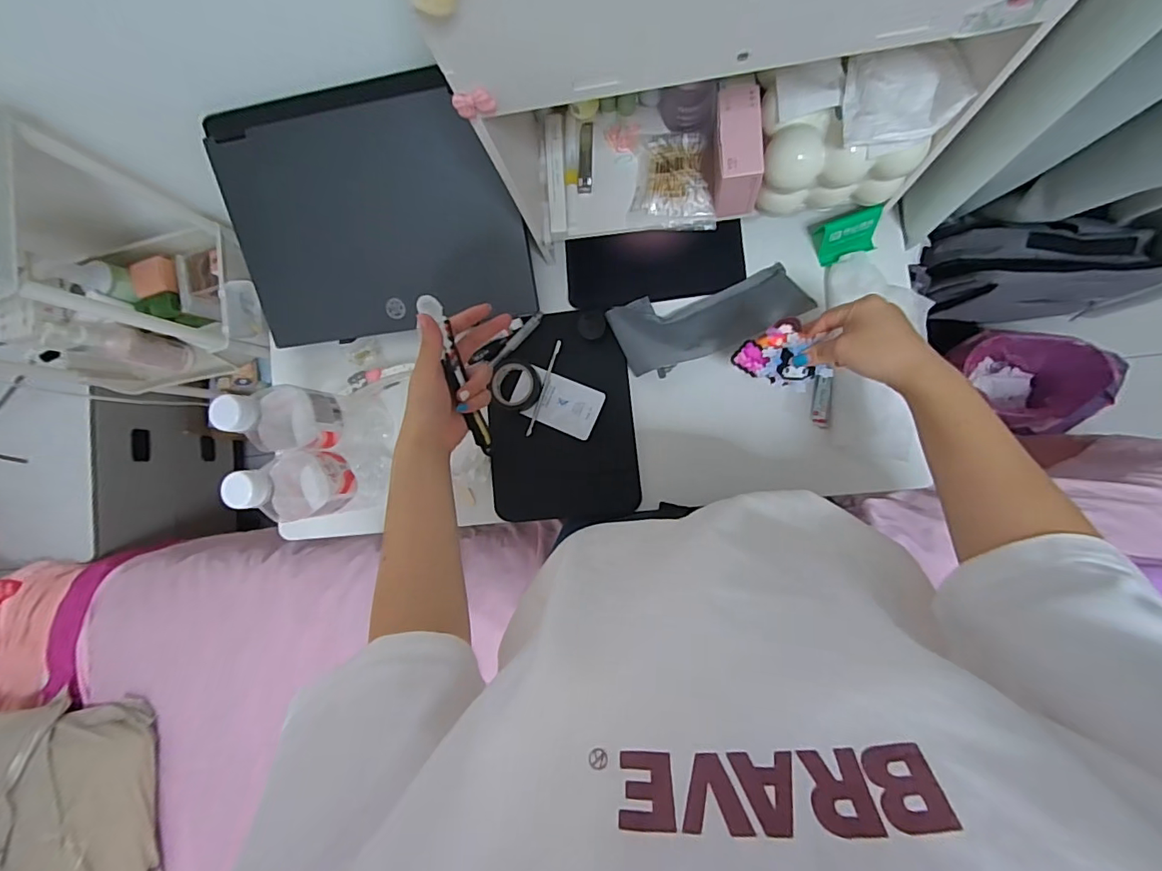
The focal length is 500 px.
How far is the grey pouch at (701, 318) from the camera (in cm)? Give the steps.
Edges: (618, 343), (807, 295)
Physical size: about 22.1 cm
Size in the image = sqrt((807 - 618)^2 + (343 - 295)^2) = 195 px
Depth = focal length * physical size / size in the image = 500 * 22.1 / 195 = 56.7 cm
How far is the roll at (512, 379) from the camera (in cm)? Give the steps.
Edges: (489, 386), (542, 386)
Physical size: about 6.4 cm
Size in the image = 542 - 489 = 53 px
Depth = focal length * physical size / size in the image = 500 * 6.4 / 53 = 60.4 cm
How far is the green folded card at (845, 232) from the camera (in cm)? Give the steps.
Edges: (809, 236), (883, 209)
Physical size: about 8.6 cm
Size in the image = sqrt((883 - 809)^2 + (236 - 209)^2) = 79 px
Depth = focal length * physical size / size in the image = 500 * 8.6 / 79 = 54.4 cm
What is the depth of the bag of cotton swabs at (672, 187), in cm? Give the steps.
Edges: (672, 133), (672, 229)
Physical size: about 9.9 cm
Size in the image = 229 - 133 = 96 px
Depth = focal length * physical size / size in the image = 500 * 9.9 / 96 = 51.6 cm
